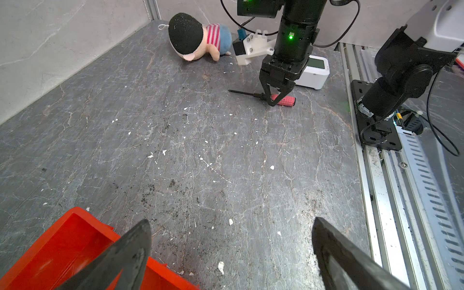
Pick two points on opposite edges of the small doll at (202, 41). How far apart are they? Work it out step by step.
Actual size: about 16.6 cm
Endpoints: (168, 31), (228, 49)
Apparent size = sqrt((228 - 168)^2 + (49 - 31)^2) = 63 px
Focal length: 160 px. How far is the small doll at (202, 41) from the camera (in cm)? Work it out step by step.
Depth = focal length * actual size / apparent size = 160 * 16.6 / 63 = 42.2 cm
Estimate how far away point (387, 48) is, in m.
0.28
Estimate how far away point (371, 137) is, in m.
0.32
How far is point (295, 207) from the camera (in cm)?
25.4
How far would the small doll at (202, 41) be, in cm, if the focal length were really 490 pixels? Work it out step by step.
Depth = focal length * actual size / apparent size = 490 * 16.6 / 63 = 129.1 cm
